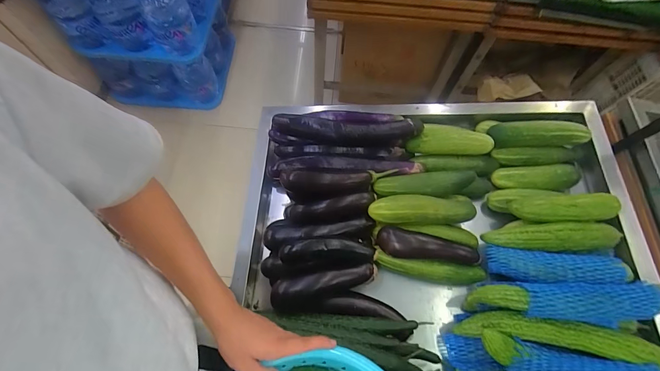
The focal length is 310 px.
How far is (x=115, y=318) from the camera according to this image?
0.891ft

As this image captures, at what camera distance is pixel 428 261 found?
0.66m

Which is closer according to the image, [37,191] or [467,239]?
[37,191]

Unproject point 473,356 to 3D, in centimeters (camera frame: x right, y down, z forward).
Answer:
(27.3, 32.5, 59.1)

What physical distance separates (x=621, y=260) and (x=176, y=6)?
5.289ft

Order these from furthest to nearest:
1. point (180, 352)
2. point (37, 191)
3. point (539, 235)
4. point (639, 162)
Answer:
point (639, 162) > point (539, 235) > point (180, 352) > point (37, 191)

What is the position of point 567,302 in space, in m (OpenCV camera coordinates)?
(0.406, 0.200, 0.535)

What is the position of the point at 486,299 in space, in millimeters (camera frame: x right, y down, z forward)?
(294, 215, 586)

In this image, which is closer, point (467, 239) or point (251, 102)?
point (467, 239)

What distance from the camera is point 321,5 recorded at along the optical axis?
1.14m

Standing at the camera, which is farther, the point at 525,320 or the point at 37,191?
the point at 525,320

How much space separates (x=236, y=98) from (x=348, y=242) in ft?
4.46

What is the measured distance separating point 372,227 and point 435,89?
3.998 feet

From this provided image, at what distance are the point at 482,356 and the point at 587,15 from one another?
1.24 meters

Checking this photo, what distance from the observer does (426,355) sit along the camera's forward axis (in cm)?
61.3

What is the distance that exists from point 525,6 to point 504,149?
69.7 centimetres

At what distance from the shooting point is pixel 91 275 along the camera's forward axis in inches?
9.92

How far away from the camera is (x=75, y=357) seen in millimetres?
231

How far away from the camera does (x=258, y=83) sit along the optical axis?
1669 millimetres

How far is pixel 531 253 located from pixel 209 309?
59.3cm

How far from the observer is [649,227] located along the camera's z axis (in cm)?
67.1

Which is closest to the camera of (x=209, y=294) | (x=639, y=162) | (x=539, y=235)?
(x=209, y=294)

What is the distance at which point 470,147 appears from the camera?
729 mm
